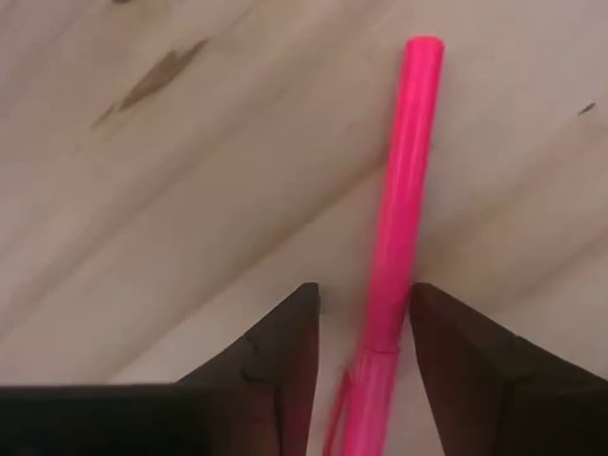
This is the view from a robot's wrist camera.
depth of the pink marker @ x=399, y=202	3.9 in
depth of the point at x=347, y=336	4.6 in
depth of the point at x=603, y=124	3.9 in
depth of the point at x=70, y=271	4.8 in
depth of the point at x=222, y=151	4.3 in
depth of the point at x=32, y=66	4.4 in
